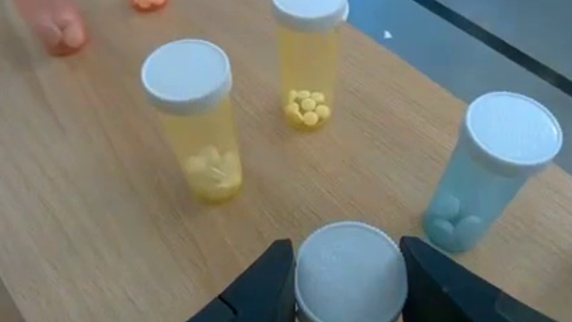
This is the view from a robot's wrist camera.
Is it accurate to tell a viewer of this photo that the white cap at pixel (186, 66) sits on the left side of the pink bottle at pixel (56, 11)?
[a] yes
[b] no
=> [b] no
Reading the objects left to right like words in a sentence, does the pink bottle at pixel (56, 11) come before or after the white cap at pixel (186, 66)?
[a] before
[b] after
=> [a] before
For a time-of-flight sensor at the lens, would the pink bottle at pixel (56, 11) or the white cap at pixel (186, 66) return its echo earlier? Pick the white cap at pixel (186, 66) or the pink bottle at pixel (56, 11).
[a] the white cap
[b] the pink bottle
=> [a] the white cap
